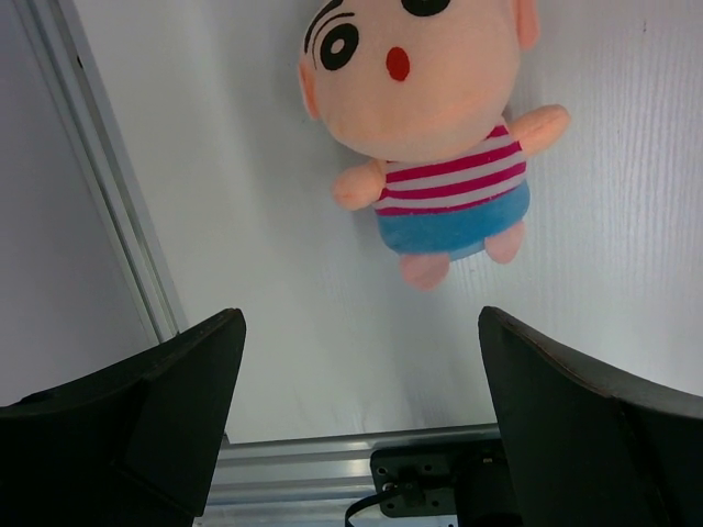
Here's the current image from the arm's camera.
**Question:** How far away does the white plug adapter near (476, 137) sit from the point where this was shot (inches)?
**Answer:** not in view

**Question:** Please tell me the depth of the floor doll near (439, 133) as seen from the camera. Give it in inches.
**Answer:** 8.1 in

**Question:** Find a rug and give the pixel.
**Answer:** rug not found

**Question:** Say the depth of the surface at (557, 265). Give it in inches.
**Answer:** 11.9 in

